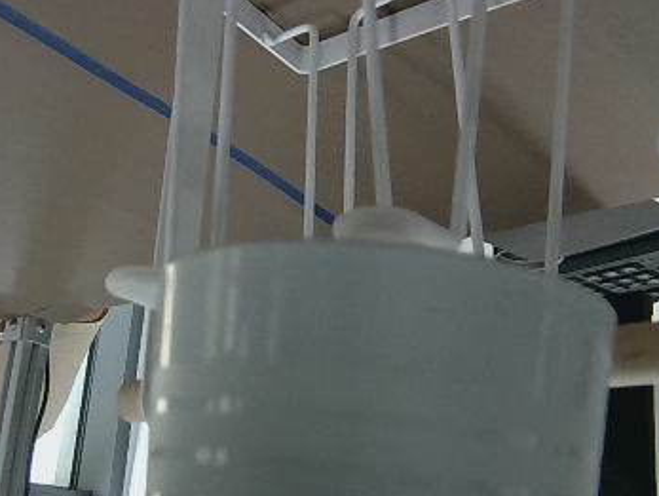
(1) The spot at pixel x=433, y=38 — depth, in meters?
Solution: approx. 0.380 m
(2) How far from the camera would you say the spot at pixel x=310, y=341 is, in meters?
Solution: approx. 0.111 m
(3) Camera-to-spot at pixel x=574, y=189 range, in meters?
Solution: approx. 0.512 m
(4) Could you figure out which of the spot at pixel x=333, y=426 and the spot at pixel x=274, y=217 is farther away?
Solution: the spot at pixel x=274, y=217
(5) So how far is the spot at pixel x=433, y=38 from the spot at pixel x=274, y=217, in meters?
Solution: approx. 0.215 m
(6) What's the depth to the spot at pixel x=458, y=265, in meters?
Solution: approx. 0.113 m
